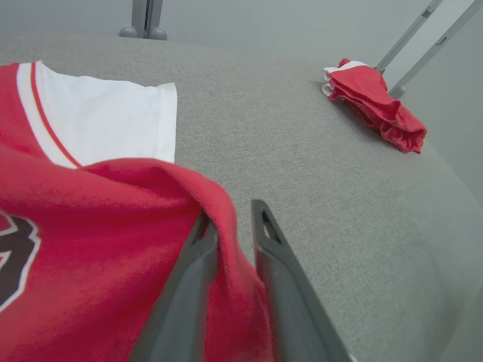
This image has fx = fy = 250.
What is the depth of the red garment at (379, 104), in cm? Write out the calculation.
Real size ≈ 17.4 cm
Edges: (335, 71), (424, 137)
Apparent size = √((424 − 335)² + (137 − 71)²) = 111 px
Depth = focal length × real size / apparent size = 250 × 17.4 / 111 = 39.2 cm
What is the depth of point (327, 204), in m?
0.26
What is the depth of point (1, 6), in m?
0.42
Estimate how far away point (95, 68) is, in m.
0.25
